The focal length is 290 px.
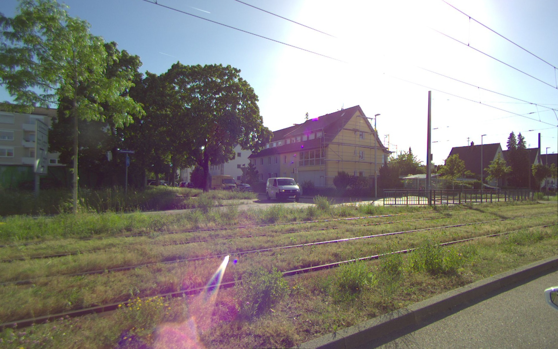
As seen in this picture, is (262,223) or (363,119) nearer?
(262,223)

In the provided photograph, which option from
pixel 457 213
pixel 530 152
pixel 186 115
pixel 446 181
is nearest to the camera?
pixel 457 213

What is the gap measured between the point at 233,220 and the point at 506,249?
7.22 meters

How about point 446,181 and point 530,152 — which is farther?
point 530,152

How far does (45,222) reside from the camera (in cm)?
771

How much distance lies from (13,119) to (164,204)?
54.7m

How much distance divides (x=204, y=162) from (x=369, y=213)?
21.2 metres

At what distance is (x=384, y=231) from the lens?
8079 millimetres

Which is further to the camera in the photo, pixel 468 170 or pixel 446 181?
pixel 468 170

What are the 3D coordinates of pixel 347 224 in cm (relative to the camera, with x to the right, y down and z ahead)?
(192, 133, 825)

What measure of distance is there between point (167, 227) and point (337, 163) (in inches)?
1262

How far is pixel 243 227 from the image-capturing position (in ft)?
28.0

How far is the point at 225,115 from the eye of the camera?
23.8m

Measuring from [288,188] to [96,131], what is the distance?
16060mm

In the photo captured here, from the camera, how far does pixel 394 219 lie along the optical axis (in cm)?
1092

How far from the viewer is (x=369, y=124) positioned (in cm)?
4116

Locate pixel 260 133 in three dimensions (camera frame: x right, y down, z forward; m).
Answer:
(-2.10, -4.12, 28.75)

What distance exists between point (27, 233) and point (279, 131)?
4932 centimetres

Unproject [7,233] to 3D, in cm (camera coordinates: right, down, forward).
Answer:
(-659, 133, 690)

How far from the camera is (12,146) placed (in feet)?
165

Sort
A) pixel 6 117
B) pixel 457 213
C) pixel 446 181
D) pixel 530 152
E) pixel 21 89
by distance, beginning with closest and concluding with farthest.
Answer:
pixel 21 89
pixel 457 213
pixel 446 181
pixel 6 117
pixel 530 152

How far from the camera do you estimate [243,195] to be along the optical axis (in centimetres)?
2604

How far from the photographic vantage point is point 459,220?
34.5 ft
